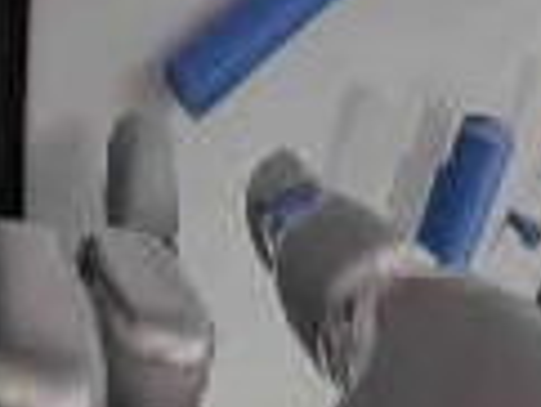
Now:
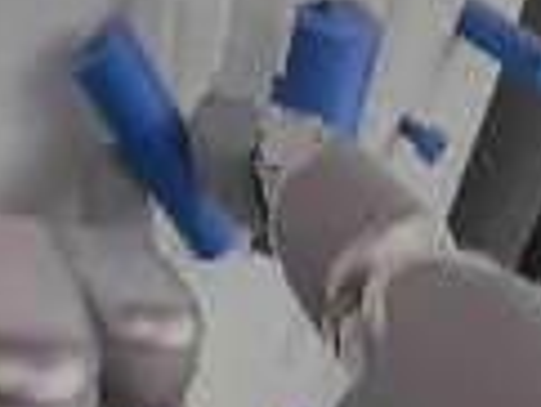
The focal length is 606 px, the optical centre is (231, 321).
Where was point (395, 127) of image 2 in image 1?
[504, 218]
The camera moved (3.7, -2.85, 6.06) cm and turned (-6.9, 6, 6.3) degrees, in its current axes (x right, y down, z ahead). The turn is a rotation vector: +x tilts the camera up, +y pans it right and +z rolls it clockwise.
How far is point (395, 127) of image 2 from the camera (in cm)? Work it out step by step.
Match in image 1: (504, 218)
Lens distortion: too large to triangulate
Depth by eye ~ 24.6 cm
